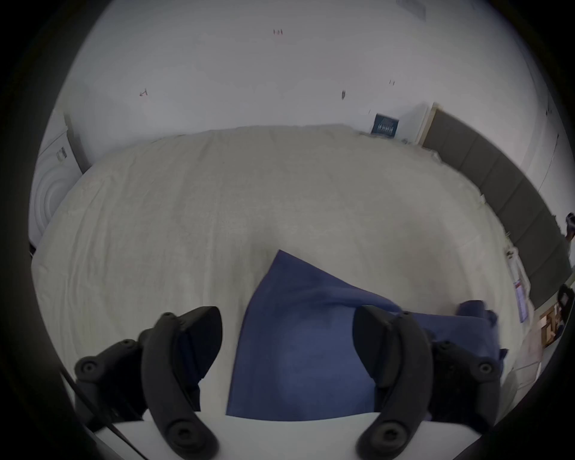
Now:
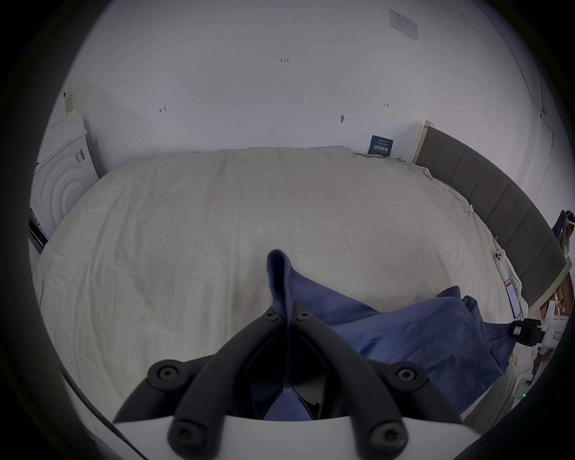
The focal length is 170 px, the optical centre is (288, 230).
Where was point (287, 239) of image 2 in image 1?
[279, 243]
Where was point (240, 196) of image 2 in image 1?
[221, 185]
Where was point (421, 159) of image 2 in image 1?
[428, 142]
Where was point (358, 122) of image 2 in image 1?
[361, 99]
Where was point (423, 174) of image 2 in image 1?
[432, 158]
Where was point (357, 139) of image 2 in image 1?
[359, 116]
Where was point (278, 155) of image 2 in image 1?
[270, 134]
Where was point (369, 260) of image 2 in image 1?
[384, 269]
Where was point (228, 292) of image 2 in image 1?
hidden
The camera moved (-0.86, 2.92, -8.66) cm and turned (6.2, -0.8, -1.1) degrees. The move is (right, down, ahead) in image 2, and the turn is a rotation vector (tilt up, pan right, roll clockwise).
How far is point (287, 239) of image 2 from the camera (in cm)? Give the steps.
In image 1: (279, 243)
Lens distortion: small
With the camera's turn undone = (279, 243) rotated by (-6.2, 0.8, 1.1) degrees = (281, 262)
Disparity in y = 262 - 239 = 23 px
Pixels from centre = 262 - 230 = 32 px
Depth = (focal length * move down - pixels from centre * move ahead) / disparity = (170 * 2.92 - 32 * (-8.66)) / 23 = (496.4 - (-277.12)) / 23 = 773.52 / 23 = 33.6 cm
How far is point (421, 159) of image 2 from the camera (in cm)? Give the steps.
In image 1: (428, 142)
Lens distortion: too large to triangulate
Depth ~ 81.9 cm
